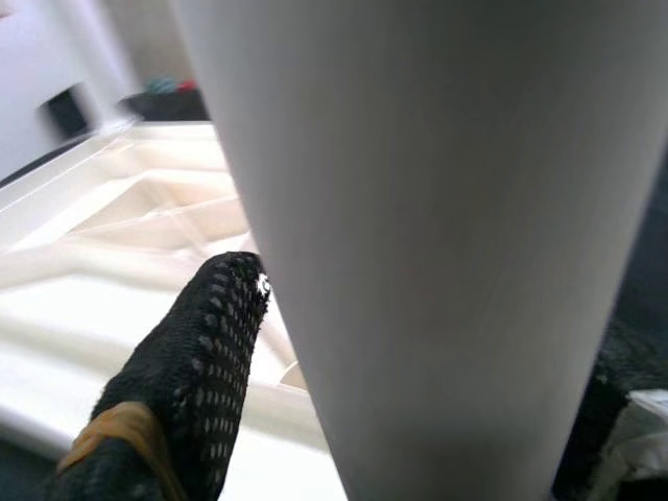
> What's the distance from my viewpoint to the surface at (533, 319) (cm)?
Approximately 5.5 cm
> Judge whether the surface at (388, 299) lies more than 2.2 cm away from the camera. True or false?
True
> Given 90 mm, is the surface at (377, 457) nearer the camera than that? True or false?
True
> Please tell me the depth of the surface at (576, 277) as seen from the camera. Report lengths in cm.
Approximately 5.4 cm
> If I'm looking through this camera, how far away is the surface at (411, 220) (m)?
Approximately 0.049 m
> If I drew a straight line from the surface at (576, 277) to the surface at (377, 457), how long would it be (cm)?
Approximately 3.7 cm
